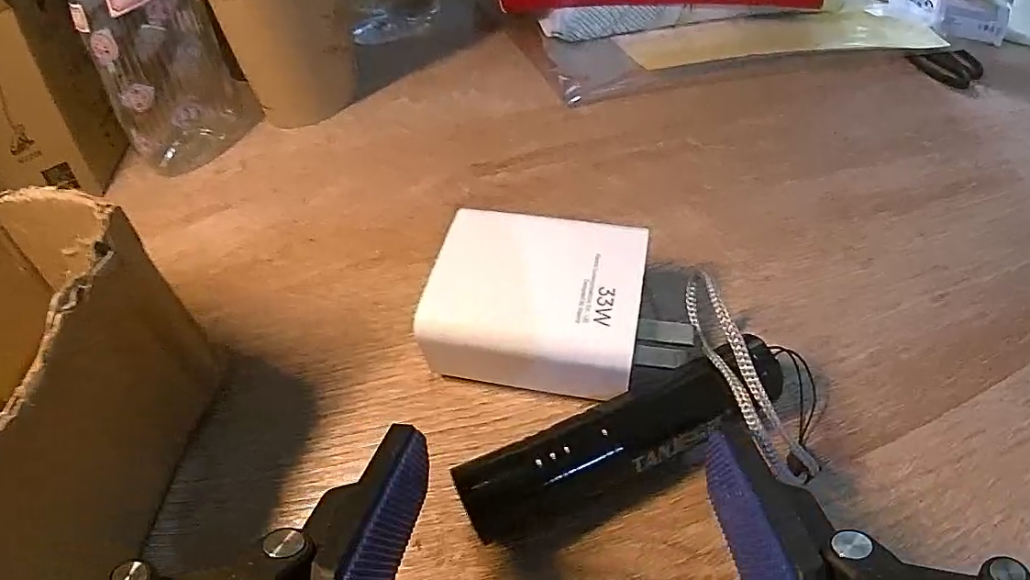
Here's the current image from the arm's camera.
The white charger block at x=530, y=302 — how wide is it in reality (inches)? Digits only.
2.2
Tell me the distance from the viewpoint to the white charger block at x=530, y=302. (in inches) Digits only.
5.6
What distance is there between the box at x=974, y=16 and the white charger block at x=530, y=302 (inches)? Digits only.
14.5
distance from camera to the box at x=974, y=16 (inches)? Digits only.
11.0
